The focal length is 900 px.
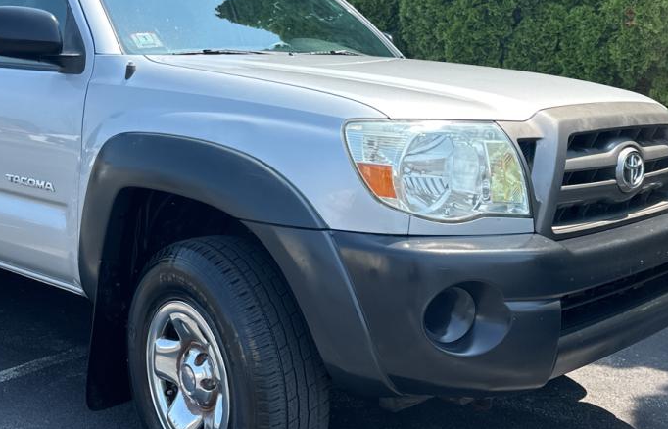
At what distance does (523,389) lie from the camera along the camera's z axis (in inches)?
99.1

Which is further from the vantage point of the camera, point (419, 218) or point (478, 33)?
point (478, 33)

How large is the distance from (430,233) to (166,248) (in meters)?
0.96

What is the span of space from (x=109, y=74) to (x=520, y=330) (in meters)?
1.68

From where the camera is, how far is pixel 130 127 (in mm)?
2969

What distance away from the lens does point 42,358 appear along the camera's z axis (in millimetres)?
4189

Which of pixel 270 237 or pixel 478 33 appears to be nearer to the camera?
pixel 270 237

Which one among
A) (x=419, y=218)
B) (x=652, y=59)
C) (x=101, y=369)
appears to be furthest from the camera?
(x=652, y=59)

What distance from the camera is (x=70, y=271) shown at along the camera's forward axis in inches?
130

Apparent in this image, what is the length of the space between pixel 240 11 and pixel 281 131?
1.41m

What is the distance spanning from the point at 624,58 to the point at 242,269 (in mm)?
4726

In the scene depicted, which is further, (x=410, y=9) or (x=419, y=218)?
(x=410, y=9)

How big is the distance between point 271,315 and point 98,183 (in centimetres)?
86

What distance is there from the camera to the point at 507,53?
7.12 metres

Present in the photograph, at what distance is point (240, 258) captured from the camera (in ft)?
8.88

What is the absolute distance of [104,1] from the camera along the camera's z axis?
337cm

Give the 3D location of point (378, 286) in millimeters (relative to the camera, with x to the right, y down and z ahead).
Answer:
(116, 190, 2382)

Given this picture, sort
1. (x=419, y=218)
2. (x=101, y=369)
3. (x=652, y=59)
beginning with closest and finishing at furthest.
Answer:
(x=419, y=218)
(x=101, y=369)
(x=652, y=59)

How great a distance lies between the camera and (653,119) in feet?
10.5

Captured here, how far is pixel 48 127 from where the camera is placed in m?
3.30

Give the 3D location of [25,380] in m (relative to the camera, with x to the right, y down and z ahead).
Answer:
(-1.37, 0.74, 3.91)

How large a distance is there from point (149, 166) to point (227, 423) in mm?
840

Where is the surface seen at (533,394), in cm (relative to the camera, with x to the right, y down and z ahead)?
(84, 76, 389)
